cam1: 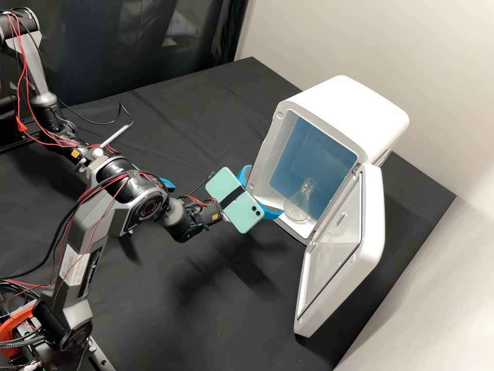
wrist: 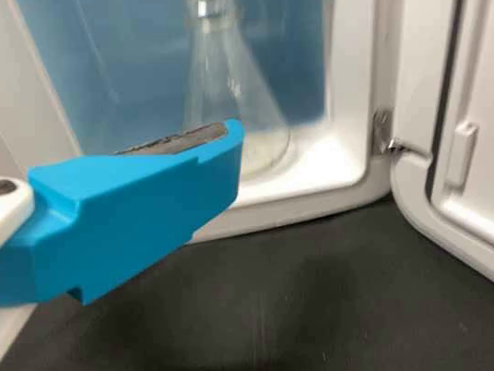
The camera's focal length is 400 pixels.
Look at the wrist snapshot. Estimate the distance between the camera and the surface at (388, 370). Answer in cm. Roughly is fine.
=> 18 centimetres
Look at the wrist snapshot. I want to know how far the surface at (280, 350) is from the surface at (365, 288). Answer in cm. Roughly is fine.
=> 6 centimetres
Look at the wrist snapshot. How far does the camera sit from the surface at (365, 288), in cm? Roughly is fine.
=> 23 centimetres
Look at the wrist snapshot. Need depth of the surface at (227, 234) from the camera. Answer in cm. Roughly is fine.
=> 28 centimetres
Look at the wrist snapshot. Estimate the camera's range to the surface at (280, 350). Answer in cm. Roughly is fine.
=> 20 centimetres
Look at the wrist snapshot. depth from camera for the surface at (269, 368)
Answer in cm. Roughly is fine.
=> 19 centimetres
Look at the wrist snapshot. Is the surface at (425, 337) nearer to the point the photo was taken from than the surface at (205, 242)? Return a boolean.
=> true
